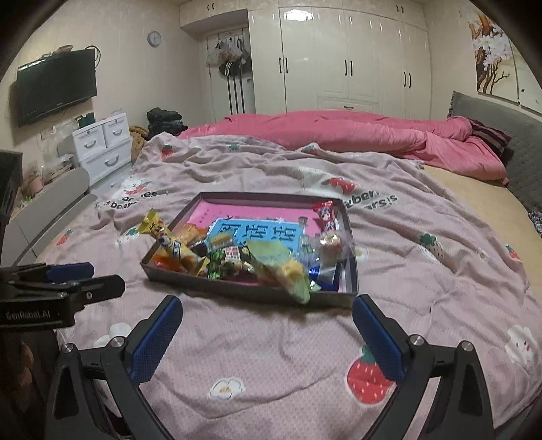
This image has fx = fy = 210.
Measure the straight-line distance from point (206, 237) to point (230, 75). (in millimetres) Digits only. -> 3396
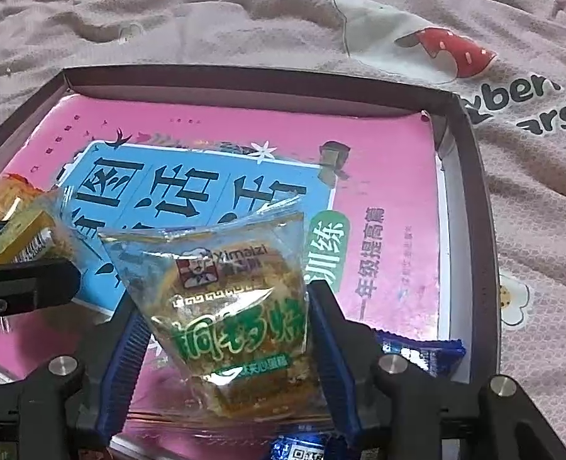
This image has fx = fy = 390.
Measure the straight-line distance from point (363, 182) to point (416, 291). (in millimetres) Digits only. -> 70
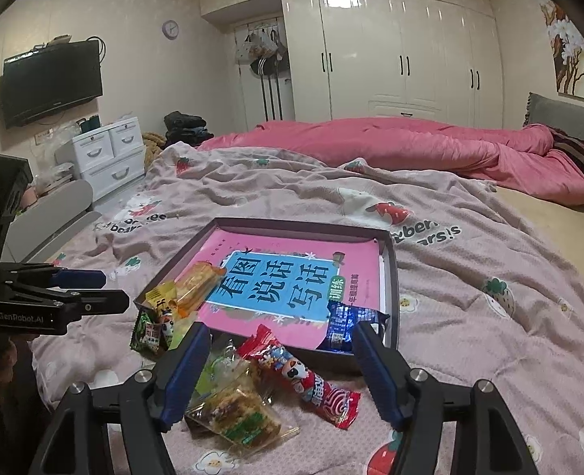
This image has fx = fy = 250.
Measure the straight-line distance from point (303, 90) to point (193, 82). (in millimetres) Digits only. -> 1208
